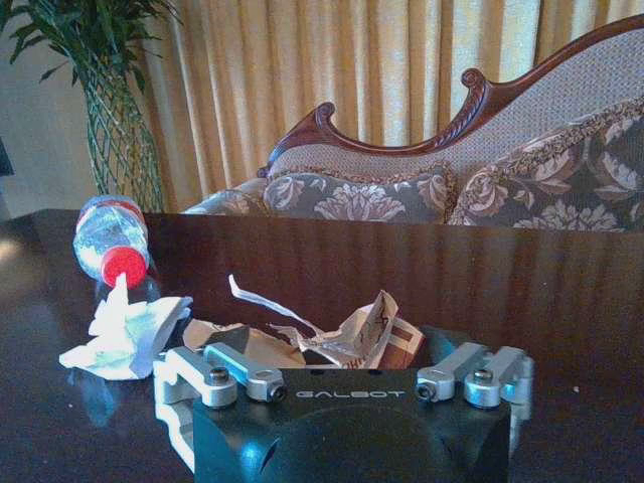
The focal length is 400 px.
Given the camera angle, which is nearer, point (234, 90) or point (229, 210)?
point (229, 210)

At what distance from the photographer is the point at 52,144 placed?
238.9cm

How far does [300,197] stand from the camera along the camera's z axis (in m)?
1.443

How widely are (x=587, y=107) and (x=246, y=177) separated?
1.792 m

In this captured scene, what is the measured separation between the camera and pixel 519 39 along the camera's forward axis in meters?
1.686

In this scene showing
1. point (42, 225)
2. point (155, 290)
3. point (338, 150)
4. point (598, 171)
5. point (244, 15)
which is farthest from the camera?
point (244, 15)

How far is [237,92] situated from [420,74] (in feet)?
3.385

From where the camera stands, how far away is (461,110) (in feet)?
4.751

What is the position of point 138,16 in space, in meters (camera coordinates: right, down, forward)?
(-0.828, -1.053, 1.797)

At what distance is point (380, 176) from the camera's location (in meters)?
1.477

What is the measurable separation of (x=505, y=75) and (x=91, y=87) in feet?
6.129

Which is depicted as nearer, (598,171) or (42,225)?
(42,225)

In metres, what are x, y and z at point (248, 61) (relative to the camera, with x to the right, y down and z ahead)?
(-0.390, -1.020, 2.186)

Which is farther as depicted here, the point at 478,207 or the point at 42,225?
the point at 478,207

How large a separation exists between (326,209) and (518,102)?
0.761 m

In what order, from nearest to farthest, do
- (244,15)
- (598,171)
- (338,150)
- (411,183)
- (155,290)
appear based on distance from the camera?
(155,290) → (598,171) → (411,183) → (338,150) → (244,15)

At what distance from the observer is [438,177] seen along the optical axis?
1342 mm

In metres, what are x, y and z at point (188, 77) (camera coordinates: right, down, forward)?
(-0.769, -0.991, 2.328)

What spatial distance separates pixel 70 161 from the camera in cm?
250.3

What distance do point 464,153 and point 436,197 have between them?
246mm

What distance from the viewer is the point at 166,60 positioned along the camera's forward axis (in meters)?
2.344

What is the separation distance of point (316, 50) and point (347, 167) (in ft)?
2.833

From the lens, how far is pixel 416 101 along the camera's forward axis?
1.960m
